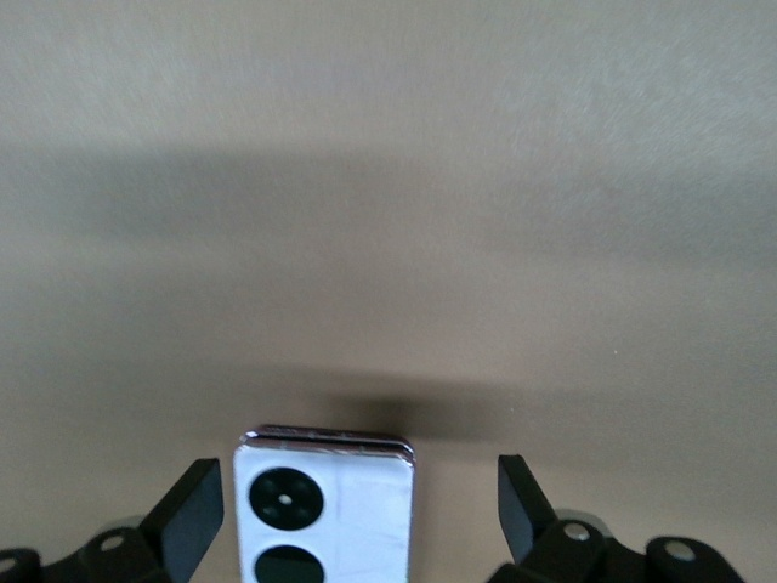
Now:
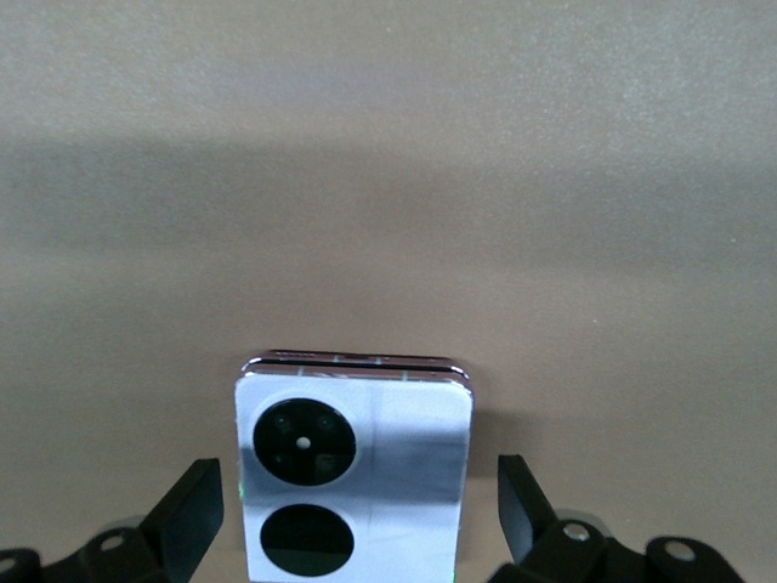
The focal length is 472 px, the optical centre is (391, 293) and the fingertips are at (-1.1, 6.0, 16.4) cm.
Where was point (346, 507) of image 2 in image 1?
[318, 547]
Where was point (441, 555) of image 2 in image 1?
out of view
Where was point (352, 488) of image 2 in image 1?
[322, 534]
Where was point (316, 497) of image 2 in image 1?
[295, 539]
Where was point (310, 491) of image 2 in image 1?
[290, 535]
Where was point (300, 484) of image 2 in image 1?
[283, 529]
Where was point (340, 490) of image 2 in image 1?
[313, 534]
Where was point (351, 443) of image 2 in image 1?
[321, 500]
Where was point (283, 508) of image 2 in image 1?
[270, 547]
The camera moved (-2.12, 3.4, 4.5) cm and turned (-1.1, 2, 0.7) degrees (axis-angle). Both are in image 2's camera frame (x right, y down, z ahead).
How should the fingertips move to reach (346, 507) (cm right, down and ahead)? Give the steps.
Match in image 1: (318, 547)
Lens distortion: small
Without the rotation = (318, 547) rotated by (1.1, -2, -0.7) degrees = (305, 538)
Disparity in x = 305 - 346 = -41 px
Pixels from centre = 305 - 391 = -86 px
Depth = (focal length × move right - pixels from centre × move ahead) / disparity = (472 × (-2.12) - (-86) × 4.5) / (-41) = (-1000.64 - (-387)) / (-41) = -613.64 / (-41) = 15.0 cm
Right of the camera = (x - centre x) × depth / focal length = (346 - 391) × 15.0 / 472 = -1.4 cm
Down from the camera = (y - centre y) × depth / focal length = (507 - 293) × 15.0 / 472 = 6.8 cm
From the fingertips = (right, down, depth) - fingertips = (-1.4, 6.8, 15.0) - (-1.1, 6.0, 16.4) = (-0.3, 0.8, -1.4) cm
Between the fingers? yes
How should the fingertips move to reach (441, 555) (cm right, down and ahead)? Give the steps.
Match in image 1: out of view, so can't triangulate
Depth ≈ 15.4 cm
Right of the camera ≈ 1.6 cm
Down from the camera ≈ 8.7 cm
From the fingertips = (right, down, depth) - fingertips = (1.6, 8.7, 15.4) - (-1.1, 6.0, 16.4) = (2.7, 2.7, -1.0) cm
Between the fingers? no
